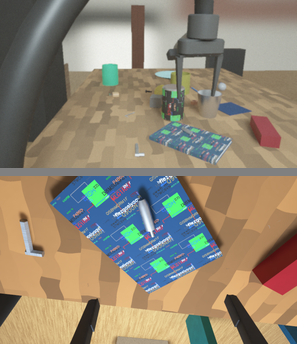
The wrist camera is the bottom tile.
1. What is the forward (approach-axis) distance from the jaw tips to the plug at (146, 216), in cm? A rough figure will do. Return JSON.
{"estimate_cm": 10}
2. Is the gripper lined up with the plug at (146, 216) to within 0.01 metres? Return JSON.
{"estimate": false}
